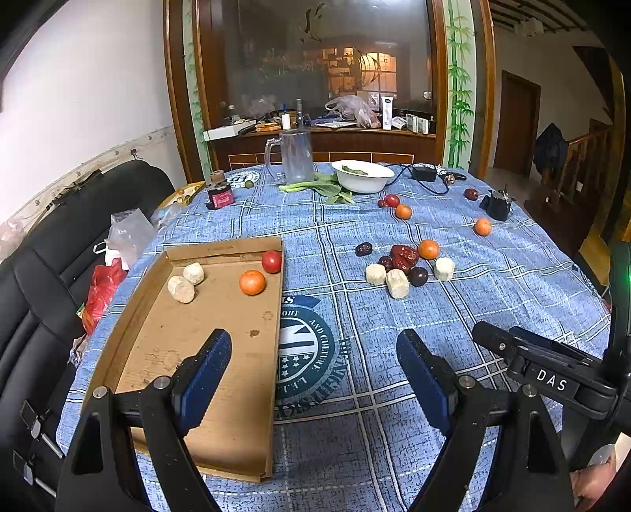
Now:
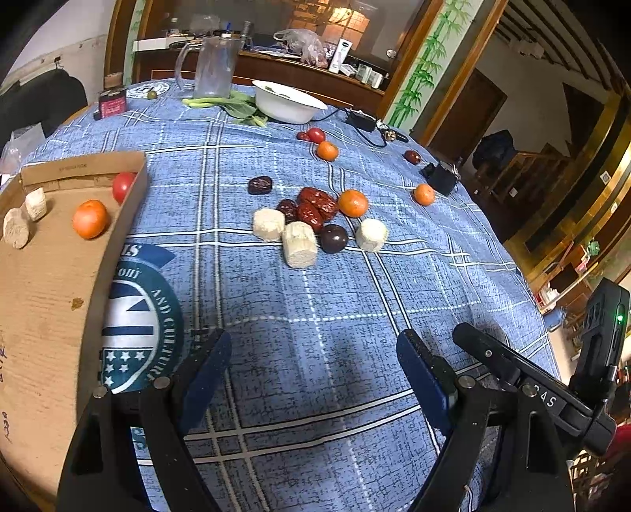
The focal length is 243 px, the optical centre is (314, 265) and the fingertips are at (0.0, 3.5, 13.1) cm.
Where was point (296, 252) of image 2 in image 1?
[396, 287]
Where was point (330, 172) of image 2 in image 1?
[408, 229]
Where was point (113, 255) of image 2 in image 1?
[279, 303]
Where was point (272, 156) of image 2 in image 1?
[366, 226]
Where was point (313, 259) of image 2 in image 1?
[407, 291]
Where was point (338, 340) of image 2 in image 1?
[428, 337]
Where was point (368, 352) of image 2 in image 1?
[448, 343]
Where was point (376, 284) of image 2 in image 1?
[451, 301]
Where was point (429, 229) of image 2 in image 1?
[488, 254]
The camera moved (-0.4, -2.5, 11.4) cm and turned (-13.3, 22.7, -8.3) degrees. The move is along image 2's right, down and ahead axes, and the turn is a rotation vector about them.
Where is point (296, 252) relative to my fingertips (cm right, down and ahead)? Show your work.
Same point in image 1: (396, 287)
Lens distortion: too large to triangulate
Estimated depth ≈ 18.0 cm
Right of the camera = (x - centre x) * depth / focal length = (296 - 314) * 18.0 / 243 = -1.3 cm
Down from the camera = (y - centre y) * depth / focal length = (252 - 265) * 18.0 / 243 = -1.0 cm
From the fingertips = (right, down, depth) - fingertips = (-1.3, -1.0, 18.0) - (0.0, 3.5, 13.1) = (-1.3, -4.5, 4.9) cm
Would closing now pinch that exact spot? no
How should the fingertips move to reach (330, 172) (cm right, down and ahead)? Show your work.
Same point in image 1: (408, 229)
Lens distortion: too large to triangulate
Estimated depth ≈ 29.6 cm
Right of the camera ≈ 2.0 cm
Down from the camera ≈ -12.0 cm
From the fingertips = (right, down, depth) - fingertips = (2.0, -12.0, 29.6) - (0.0, 3.5, 13.1) = (2.0, -15.5, 16.5) cm
Would closing now pinch that exact spot? no
